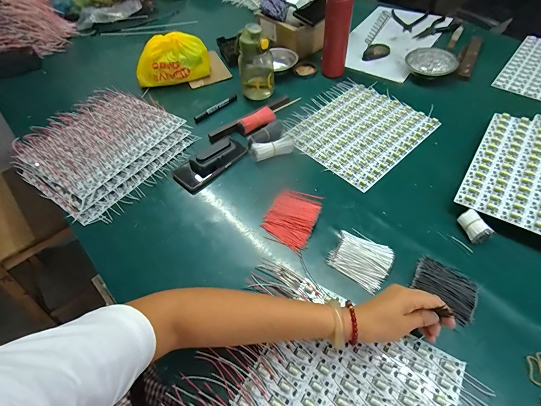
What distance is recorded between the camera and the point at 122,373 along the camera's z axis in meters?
0.27

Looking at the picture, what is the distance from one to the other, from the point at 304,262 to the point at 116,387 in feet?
1.04

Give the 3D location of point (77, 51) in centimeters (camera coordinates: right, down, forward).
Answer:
(-65.7, -51.5, 101.5)

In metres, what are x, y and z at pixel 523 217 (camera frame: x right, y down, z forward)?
(0.422, 0.024, 0.498)

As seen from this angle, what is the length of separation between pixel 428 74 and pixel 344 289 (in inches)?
25.42

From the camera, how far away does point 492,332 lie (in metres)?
0.43

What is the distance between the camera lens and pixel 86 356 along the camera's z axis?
0.25 metres

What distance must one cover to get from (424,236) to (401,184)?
0.12 metres

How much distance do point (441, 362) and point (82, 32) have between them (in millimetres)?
1385

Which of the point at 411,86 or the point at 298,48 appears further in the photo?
the point at 298,48

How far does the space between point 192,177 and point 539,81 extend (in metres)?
0.87

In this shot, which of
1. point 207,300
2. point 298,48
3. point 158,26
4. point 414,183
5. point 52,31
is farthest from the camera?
point 158,26

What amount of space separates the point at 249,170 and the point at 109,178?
28.8 cm

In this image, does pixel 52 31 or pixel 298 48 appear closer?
pixel 298 48

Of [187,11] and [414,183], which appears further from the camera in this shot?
[187,11]

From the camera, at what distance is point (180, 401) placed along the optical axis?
384mm

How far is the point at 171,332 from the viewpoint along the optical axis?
1.149 ft

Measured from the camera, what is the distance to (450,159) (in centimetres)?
62.5

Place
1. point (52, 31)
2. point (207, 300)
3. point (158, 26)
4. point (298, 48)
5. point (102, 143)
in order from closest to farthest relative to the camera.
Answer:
point (207, 300) → point (102, 143) → point (298, 48) → point (52, 31) → point (158, 26)

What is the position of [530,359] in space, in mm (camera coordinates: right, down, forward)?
(352, 211, 404)

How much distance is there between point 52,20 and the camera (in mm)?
990

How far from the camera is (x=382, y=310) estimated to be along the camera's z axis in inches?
14.81

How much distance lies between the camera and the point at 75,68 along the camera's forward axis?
1019mm
